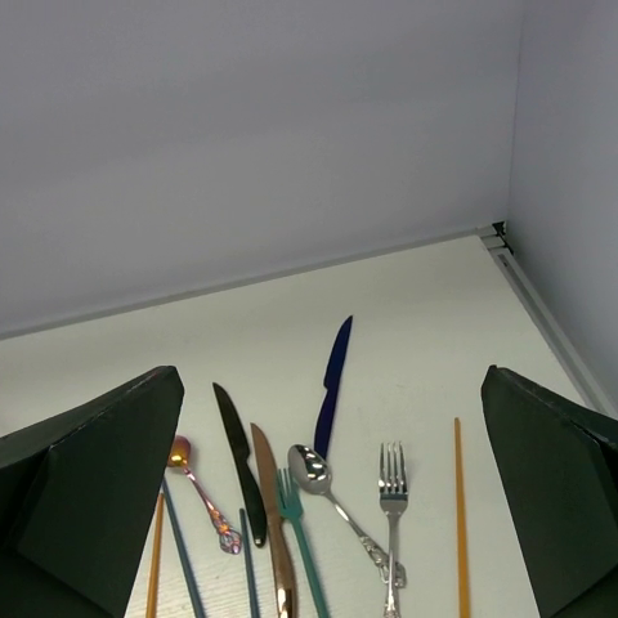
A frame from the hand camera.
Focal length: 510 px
1. How far sideways must you move the gripper to be aligned with the gold knife at (268, 470)? Reply in plain English.
About 6.1cm to the left.
2. Relative to the gripper, how far over to the left or right is the silver fork at (393, 496)? Reply in plain English.
Close to 6.0cm to the right.
3. How far must I push the gripper forward so the fingertips line up with the gold knife at (268, 470)? Reply in plain English.
That'd be 13.1cm.
4. how far forward must the claw go to be level with the silver fork at (393, 496)
Reply in plain English.
About 9.5cm, forward only.
5. Find the left/right offset of the orange chopstick at (458, 451) relative to the tips of the gripper. Reply in plain English.
12.8cm to the right.
6. Along the gripper's forward direction, how far do the fingertips have left to the orange chopstick at (458, 451)? Reply in plain English.
It's 13.8cm.
